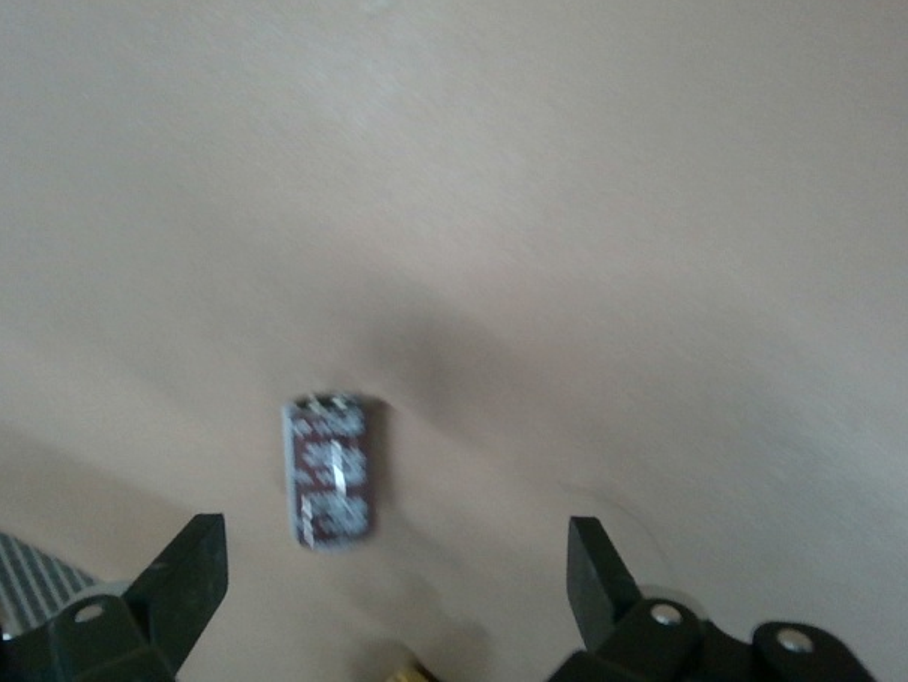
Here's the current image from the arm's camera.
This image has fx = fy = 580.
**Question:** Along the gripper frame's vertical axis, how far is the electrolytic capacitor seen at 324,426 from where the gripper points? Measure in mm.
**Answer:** It's 29mm up in the gripper's frame.

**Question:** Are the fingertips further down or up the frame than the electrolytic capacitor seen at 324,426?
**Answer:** The fingertips are further down in the frame.

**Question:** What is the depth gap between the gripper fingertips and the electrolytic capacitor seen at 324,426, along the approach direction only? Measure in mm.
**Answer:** 24mm or so.

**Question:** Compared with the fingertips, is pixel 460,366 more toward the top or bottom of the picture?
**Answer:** Pixel 460,366 is nearer the top of the picture than the fingertips.

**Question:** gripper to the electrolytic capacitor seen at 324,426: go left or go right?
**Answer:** Looks like left.

